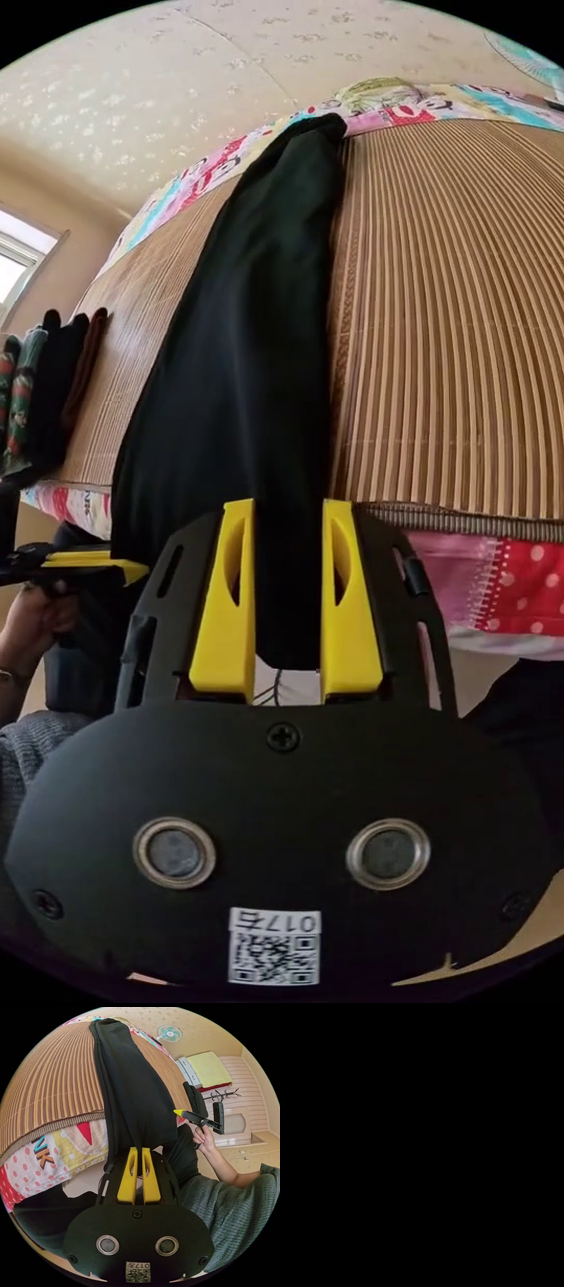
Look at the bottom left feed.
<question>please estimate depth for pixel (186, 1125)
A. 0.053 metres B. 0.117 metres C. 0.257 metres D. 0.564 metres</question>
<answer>D.</answer>
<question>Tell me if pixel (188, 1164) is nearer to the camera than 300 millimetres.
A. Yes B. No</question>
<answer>B.</answer>
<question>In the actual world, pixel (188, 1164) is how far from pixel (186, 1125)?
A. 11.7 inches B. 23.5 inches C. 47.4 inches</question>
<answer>A.</answer>
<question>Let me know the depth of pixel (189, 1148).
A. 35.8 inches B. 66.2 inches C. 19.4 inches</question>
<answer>C.</answer>
